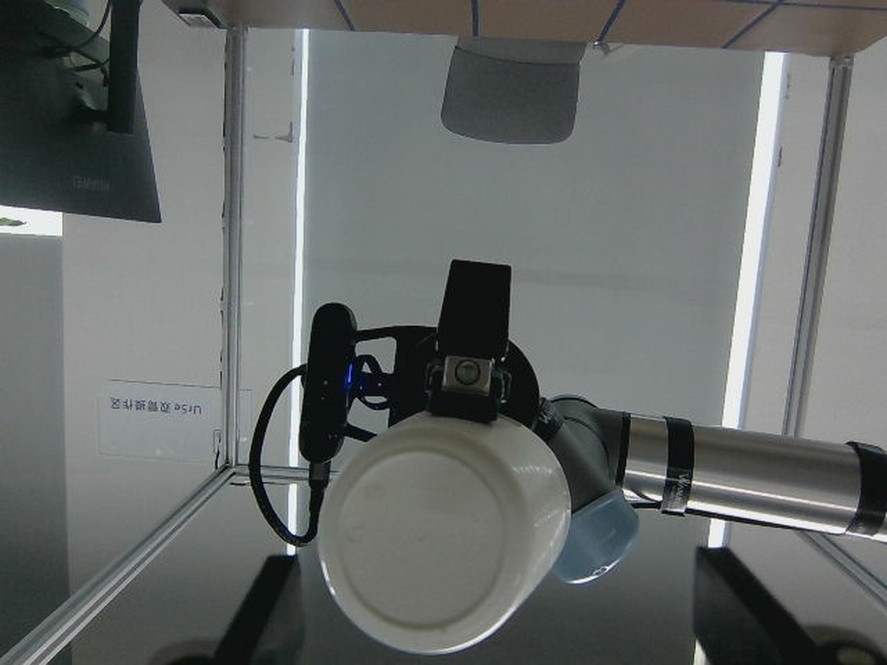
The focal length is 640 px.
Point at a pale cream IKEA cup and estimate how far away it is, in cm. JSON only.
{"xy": [445, 518], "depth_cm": 17.6}
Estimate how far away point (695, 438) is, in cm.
54.2
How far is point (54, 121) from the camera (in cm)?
96.5
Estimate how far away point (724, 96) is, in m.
2.325
